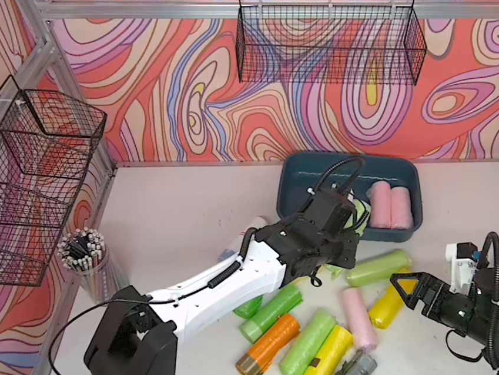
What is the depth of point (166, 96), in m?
1.09
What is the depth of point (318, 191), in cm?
64.7
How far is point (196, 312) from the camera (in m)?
0.48
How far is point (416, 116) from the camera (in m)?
1.16
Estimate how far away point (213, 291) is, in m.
0.50
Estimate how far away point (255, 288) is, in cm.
55.7
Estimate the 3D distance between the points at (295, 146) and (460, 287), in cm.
64.7
